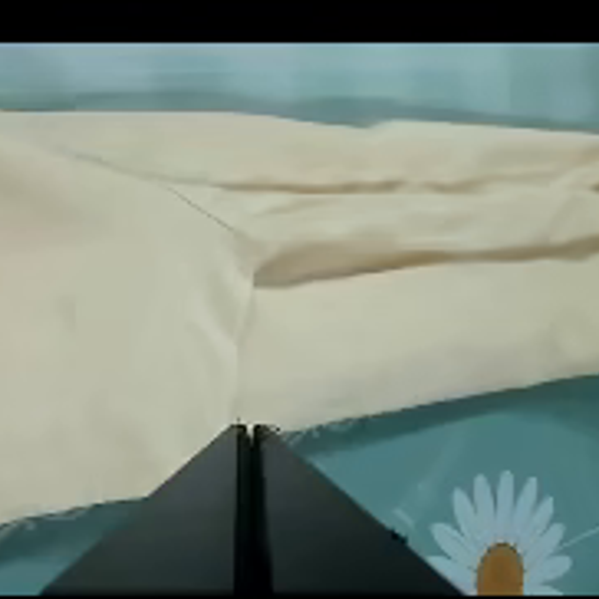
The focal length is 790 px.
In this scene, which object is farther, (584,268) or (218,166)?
(584,268)

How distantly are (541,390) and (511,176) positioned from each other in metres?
0.127

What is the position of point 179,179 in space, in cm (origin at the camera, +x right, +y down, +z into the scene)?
(-5.2, -5.2, 34.6)

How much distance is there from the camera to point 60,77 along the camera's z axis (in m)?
0.319

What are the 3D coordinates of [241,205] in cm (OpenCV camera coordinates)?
(-2.6, -4.3, 36.3)

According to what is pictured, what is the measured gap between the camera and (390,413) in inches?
15.93

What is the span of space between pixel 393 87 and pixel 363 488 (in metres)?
0.209

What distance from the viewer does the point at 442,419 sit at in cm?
42.6

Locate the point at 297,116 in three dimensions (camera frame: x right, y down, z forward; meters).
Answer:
(-0.001, -0.088, 0.386)

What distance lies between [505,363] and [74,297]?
0.835 feet

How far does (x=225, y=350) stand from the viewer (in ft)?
1.152

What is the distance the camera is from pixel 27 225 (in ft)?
1.001

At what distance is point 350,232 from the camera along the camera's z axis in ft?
1.305

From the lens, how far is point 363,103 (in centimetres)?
41.1

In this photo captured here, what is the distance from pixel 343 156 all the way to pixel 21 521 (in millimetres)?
228

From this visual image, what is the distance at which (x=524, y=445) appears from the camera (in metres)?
0.462

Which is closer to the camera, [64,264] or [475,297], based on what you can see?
[64,264]

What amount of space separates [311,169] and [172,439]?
0.481ft

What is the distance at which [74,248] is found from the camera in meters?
0.315

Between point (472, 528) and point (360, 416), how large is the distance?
10.1 cm
